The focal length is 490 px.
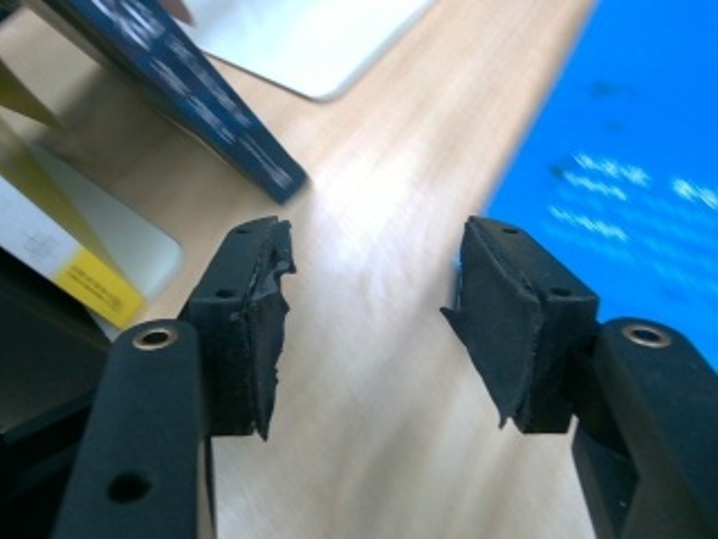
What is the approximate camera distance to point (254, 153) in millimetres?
164

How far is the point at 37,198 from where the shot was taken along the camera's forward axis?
16.0 cm

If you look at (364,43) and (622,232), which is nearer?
(622,232)

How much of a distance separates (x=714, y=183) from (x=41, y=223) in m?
0.179

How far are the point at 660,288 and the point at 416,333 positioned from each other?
0.221 ft

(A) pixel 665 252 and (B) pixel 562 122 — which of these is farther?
(B) pixel 562 122

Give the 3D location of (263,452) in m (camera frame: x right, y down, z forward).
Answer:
(-0.029, 0.055, 0.145)

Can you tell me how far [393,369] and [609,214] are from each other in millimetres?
74

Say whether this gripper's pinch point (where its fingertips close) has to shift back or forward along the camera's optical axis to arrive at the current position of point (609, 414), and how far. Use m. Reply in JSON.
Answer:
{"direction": "back", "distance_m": 0.036}

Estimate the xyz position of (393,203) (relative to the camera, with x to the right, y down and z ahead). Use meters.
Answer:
(0.013, -0.025, 0.182)

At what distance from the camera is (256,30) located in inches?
9.67

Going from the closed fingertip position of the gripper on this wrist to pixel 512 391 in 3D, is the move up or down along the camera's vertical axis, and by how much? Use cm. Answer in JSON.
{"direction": "down", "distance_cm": 2.6}

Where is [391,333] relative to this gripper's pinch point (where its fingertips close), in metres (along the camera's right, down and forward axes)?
(0.010, 0.025, 0.049)

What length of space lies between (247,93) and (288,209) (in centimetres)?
7.5

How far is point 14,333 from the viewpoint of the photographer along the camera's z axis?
12.7 centimetres

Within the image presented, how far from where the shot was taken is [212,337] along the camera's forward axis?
0.252ft

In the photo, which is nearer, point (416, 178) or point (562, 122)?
point (562, 122)

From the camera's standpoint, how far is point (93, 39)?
13.1 cm

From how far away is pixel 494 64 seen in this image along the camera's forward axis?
0.208m

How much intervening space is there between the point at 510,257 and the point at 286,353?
9.2 cm

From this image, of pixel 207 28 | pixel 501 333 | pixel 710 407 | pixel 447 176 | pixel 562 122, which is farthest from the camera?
pixel 207 28

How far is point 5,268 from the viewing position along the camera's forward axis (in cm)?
13.0

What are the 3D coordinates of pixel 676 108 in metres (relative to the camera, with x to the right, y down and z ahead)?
(0.090, -0.045, 0.140)

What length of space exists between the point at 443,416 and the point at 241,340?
0.276 ft

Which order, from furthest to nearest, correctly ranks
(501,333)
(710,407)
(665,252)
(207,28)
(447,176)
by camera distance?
(207,28)
(447,176)
(665,252)
(501,333)
(710,407)

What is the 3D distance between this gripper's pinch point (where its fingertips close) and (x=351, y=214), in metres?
0.076

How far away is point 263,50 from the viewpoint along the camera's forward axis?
0.236 metres
